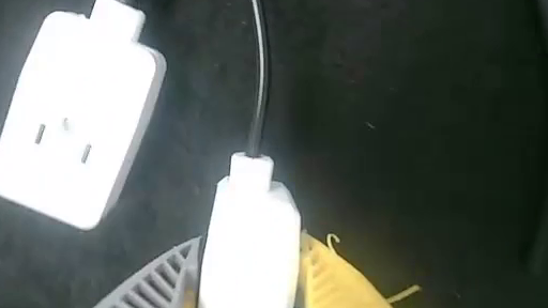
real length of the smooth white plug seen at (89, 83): 5.5 centimeters
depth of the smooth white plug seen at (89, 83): 11.7 centimeters
